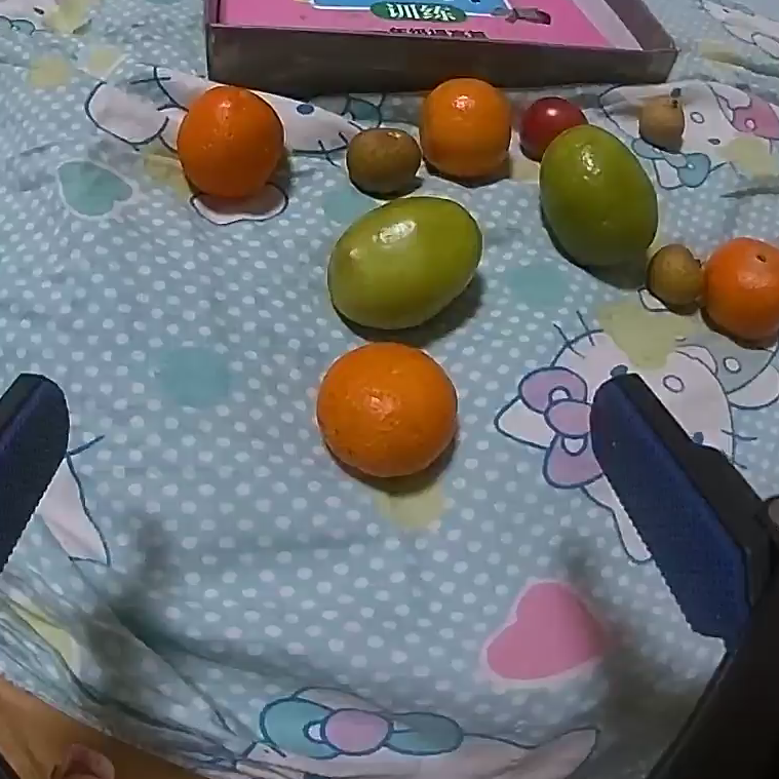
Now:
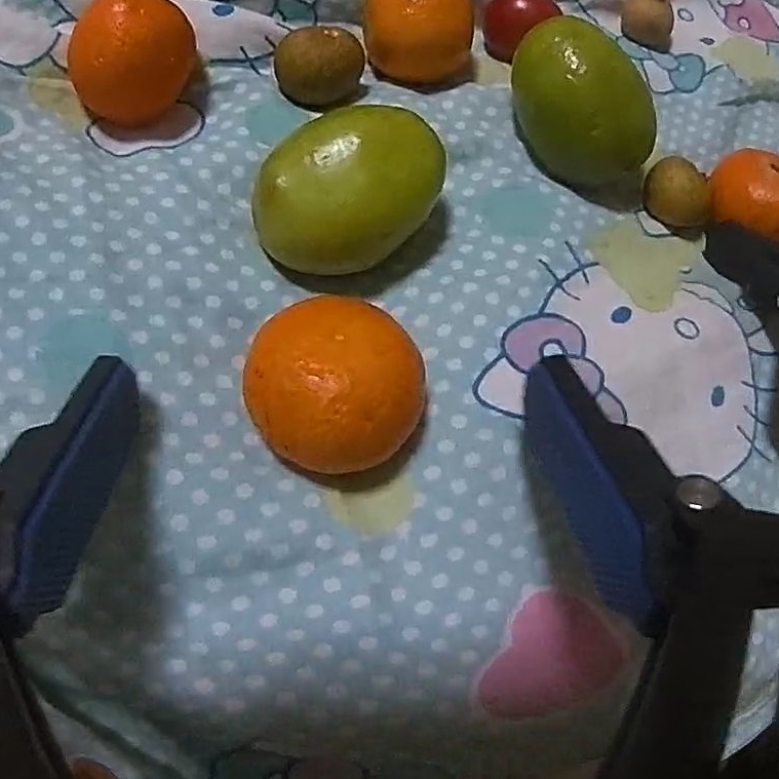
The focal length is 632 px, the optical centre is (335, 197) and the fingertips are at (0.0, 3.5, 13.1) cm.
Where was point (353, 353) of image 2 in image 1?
[405, 383]
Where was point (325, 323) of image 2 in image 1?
[385, 361]
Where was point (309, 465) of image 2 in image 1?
[365, 469]
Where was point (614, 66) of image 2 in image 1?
[624, 169]
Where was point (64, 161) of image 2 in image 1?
[176, 225]
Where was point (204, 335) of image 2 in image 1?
[286, 369]
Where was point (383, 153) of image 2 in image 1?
[433, 235]
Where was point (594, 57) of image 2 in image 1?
[607, 161]
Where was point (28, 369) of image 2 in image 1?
[148, 385]
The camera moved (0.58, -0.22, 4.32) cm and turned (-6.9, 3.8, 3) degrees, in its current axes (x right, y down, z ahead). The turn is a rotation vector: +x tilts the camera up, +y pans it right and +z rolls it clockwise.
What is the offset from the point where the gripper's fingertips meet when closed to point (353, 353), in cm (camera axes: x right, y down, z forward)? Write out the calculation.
Match in image 1: (405, 383)
Lens distortion: too large to triangulate
Estimated depth ~ 12.0 cm
Right of the camera = (x - centre x) * depth / focal length = (353 - 335) * 12.0 / 632 = 0.3 cm
Down from the camera = (y - centre y) * depth / focal length = (353 - 197) * 12.0 / 632 = 3.0 cm
Offset = (right, down, depth) - fingertips = (0.3, 3.0, 12.0) - (0.0, 3.5, 13.1) = (0.3, -0.5, -1.1) cm
Between the fingers? yes
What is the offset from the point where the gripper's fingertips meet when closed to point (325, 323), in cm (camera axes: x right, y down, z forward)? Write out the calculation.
Match in image 1: (385, 361)
Lens distortion: small
Without the rotation = (385, 361) rotated by (6.9, -3.8, -3) degrees = (349, 280)
Shift in y = 280 - 323 = -43 px
Pixels from centre = 280 - 197 = 83 px
Depth = (focal length * move down - pixels from centre * move ahead) / shift = (632 * (-0.22) - 83 * 4.32) / (-43) = (-139.04 - 358.56) / (-43) = -497.6 / (-43) = 11.6 cm
Right of the camera = (x - centre x) * depth / focal length = (325 - 335) * 11.6 / 632 = -0.2 cm
Down from the camera = (y - centre y) * depth / focal length = (323 - 197) * 11.6 / 632 = 2.3 cm
Offset = (right, down, depth) - fingertips = (-0.2, 2.3, 11.6) - (0.0, 3.5, 13.1) = (-0.2, -1.2, -1.5) cm
Between the fingers? maybe
